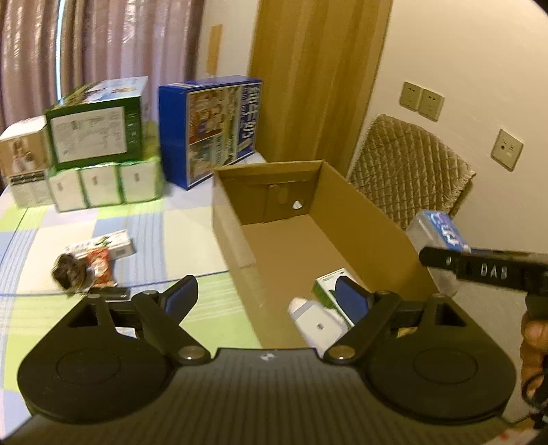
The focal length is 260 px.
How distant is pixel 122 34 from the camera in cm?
90.9

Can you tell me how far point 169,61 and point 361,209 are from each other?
1330mm

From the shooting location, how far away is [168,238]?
1.413ft

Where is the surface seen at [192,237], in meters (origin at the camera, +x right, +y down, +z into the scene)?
(-0.133, 0.035, 0.445)

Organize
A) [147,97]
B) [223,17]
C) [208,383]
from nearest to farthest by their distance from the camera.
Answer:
[208,383], [147,97], [223,17]

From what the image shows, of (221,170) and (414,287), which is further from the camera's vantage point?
(221,170)

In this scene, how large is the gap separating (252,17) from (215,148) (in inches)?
16.00

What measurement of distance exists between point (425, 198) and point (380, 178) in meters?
0.19

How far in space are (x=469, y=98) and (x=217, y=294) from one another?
2.676ft

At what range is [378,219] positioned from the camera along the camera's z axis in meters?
0.36

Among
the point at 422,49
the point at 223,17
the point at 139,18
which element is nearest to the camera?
the point at 422,49

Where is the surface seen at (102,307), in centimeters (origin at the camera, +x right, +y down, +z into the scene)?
(-5.9, 3.2, 7.4)

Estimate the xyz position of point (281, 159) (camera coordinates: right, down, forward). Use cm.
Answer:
(4.8, -20.3, 87.0)

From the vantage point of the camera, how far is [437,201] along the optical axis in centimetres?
62.1

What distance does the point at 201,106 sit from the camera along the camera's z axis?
47.2 centimetres

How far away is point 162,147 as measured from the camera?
522 millimetres

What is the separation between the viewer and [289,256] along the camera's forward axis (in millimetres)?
444

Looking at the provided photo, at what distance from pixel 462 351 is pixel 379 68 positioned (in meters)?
1.01

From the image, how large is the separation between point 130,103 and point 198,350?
45.1 centimetres

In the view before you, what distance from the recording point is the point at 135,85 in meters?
0.45

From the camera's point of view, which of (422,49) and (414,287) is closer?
(414,287)

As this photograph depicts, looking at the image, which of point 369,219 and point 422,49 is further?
point 422,49

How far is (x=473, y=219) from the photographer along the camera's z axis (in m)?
0.58
